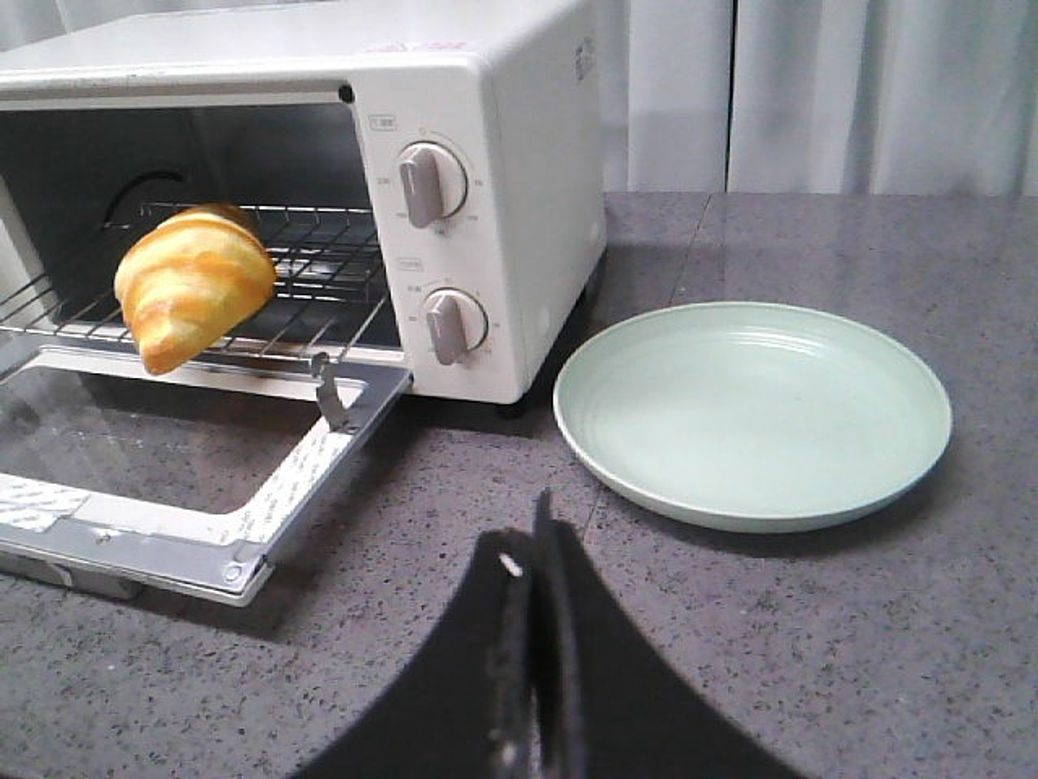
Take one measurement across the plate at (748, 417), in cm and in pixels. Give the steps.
Actual size ≈ 19.0 cm
Edges: (555, 417), (951, 417)
Size in pixels = 951 - 555 = 396 px
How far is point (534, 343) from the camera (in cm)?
43.8
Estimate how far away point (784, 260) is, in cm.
60.6
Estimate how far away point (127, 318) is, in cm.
41.9
